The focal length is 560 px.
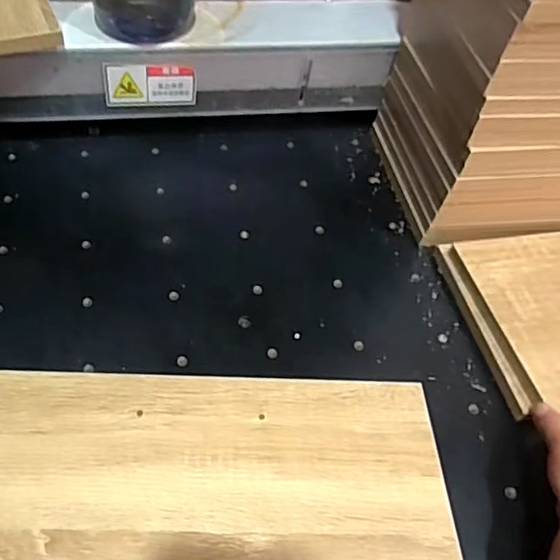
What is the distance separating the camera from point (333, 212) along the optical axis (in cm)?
64.4

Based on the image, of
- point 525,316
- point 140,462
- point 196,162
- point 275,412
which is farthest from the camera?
point 196,162

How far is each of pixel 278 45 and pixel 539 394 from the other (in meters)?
0.449

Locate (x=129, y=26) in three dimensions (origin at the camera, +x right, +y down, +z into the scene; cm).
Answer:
(-16.4, -26.3, 61.5)

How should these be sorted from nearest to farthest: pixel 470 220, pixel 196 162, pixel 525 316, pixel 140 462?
pixel 140 462
pixel 525 316
pixel 470 220
pixel 196 162

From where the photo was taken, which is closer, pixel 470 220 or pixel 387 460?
pixel 387 460

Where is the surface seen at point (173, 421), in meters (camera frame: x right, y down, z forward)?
(-0.084, 0.111, 0.420)

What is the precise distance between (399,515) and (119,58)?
52.4 cm

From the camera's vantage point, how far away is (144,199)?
0.621 metres

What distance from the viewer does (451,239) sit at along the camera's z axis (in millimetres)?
618

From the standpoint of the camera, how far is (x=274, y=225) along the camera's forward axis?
0.619m

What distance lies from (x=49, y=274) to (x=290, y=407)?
276 mm

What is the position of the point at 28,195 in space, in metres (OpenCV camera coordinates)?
(-0.281, -0.091, 0.608)

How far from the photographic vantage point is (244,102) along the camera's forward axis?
0.681 metres

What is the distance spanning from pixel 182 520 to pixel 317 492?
101 millimetres

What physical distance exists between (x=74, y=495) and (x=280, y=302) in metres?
0.267

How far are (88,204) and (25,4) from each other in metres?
0.207

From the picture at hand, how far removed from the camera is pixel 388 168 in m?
0.701

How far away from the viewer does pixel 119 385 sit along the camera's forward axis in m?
0.433

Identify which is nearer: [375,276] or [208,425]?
[208,425]

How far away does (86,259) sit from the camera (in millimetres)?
555

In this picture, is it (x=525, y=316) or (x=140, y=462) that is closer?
(x=140, y=462)

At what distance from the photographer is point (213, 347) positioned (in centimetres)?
51.0
